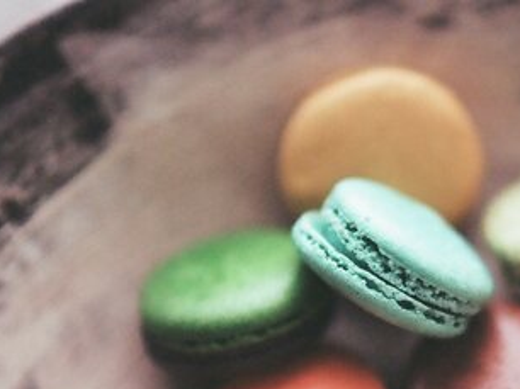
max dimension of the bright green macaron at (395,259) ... 4 cm
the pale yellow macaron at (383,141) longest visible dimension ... 5 cm
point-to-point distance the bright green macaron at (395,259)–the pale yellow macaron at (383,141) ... 5 cm
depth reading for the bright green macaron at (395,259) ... 31 cm
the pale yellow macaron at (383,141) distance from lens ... 35 cm
